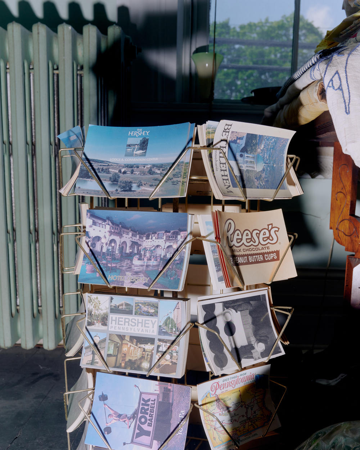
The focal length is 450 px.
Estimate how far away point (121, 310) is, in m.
0.642
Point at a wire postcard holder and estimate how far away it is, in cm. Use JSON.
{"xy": [165, 176], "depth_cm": 60.1}
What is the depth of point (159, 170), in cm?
61.5
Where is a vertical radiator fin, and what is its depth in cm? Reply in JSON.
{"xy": [23, 182], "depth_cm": 104.0}
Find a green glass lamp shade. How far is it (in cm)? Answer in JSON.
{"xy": [206, 71], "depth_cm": 117.0}
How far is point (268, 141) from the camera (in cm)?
63.6
